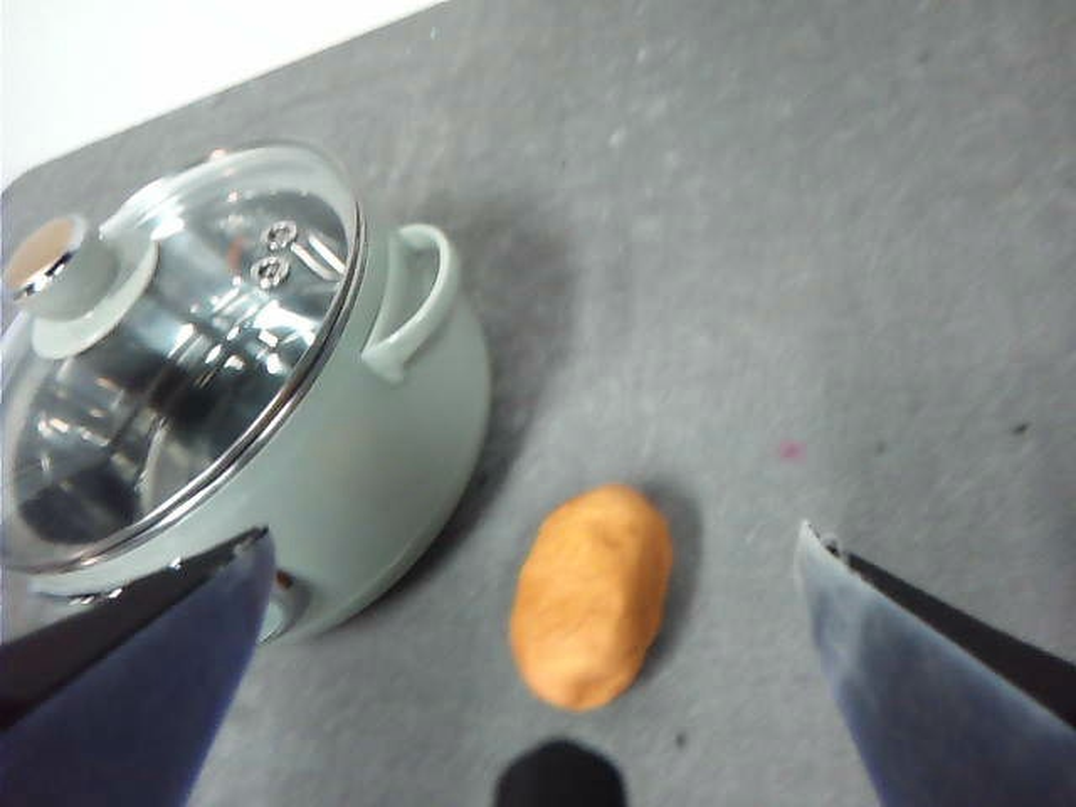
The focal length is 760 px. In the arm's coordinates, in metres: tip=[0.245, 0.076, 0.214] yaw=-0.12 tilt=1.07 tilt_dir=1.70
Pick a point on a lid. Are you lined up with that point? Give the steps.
Lid: pixel (174, 327)
Spot straight below the gripper: (773, 776)
Offset right in the image ≈ -0.287 m
Offset up in the image ≈ 0.240 m
Image right, in the arm's axes = (cos(yaw), sin(yaw)) = (cos(-0.12), sin(-0.12)) = (0.993, -0.120)
Image up, in the arm's axes = (-sin(yaw), cos(yaw)) = (0.120, 0.993)
Move = offset right × image right + offset up × image up = -0.287 × (0.993, -0.120) + 0.240 × (0.120, 0.993) = (-0.256, 0.273) m
New position = tip + move = (0.245, 0.076) + (-0.256, 0.273) = (-0.011, 0.349) m
Length of the move = √((-0.256)² + 0.273²) = 0.374 m
Lined up (within 0.02 m)? 0.374 ≥ 0.02, so no
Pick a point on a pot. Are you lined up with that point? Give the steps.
Pot: pixel (241, 357)
Spot straight below the gripper: (773, 776)
Offset right in the image ≈ -0.256 m
Offset up in the image ≈ 0.228 m
Image right, in the arm's axes = (cos(yaw), sin(yaw)) = (cos(-0.12), sin(-0.12)) = (0.993, -0.120)
Image up, in the arm's axes = (-sin(yaw), cos(yaw)) = (0.120, 0.993)
Move = offset right × image right + offset up × image up = -0.256 × (0.993, -0.120) + 0.228 × (0.120, 0.993) = (-0.227, 0.257) m
New position = tip + move = (0.245, 0.076) + (-0.227, 0.257) = (0.018, 0.333) m
Length of the move = √((-0.227)² + 0.257²) = 0.343 m
Lined up (within 0.02 m)? 0.343 ≥ 0.02, so no
